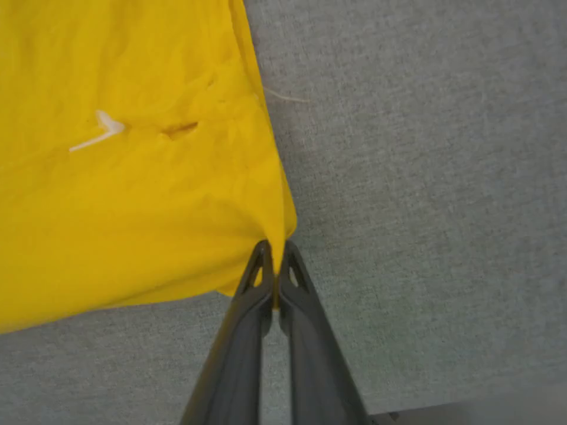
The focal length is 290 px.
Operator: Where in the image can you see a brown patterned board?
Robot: Not in frame
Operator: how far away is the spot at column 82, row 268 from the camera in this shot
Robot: 13.2 centimeters
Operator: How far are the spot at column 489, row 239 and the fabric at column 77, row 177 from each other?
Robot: 18.3 centimeters
